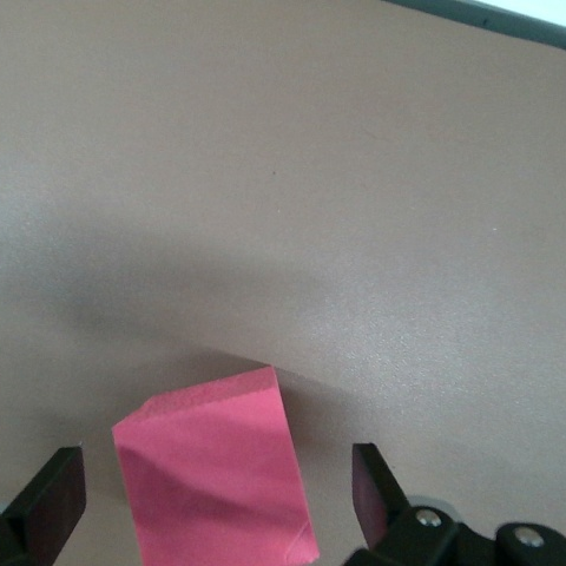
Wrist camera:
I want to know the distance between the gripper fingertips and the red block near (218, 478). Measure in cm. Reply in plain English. 1.1 centimetres away.
